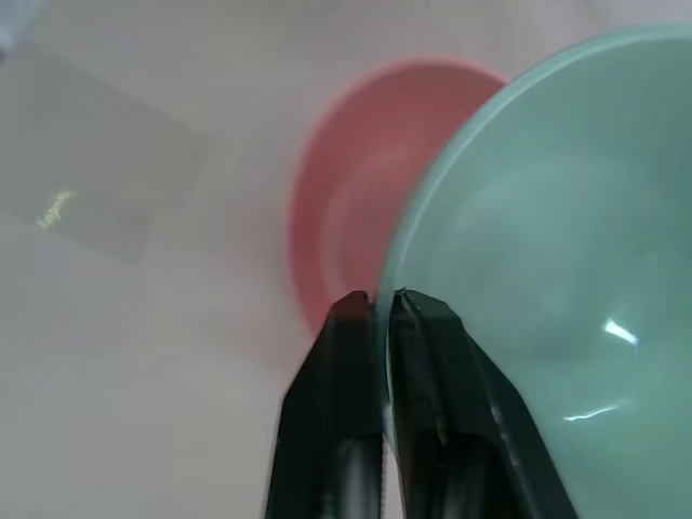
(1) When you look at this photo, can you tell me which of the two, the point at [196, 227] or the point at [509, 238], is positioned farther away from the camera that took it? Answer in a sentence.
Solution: From the camera's viewpoint, the farther of the point at [196, 227] and the point at [509, 238] is the point at [196, 227].
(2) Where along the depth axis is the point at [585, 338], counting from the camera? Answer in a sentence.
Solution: The point at [585, 338] is at a depth of 13.0 cm.
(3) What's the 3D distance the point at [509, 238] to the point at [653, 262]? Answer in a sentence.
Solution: As the crow flies, the point at [509, 238] to the point at [653, 262] is 4.7 cm.
